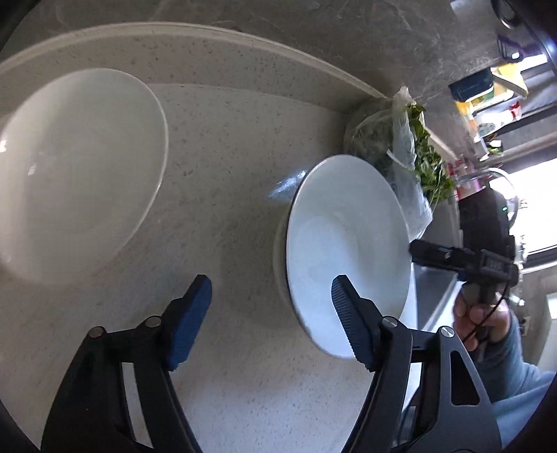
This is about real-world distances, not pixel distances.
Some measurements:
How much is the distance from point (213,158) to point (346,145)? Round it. 19 centimeters
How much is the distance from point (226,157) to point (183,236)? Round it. 8 centimeters
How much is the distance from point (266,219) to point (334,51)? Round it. 23 centimeters
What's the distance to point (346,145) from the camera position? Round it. 27 centimeters
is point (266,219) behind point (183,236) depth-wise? Yes
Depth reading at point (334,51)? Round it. 19 centimeters
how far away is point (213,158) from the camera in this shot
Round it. 17 centimeters
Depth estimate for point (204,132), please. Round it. 17 centimeters
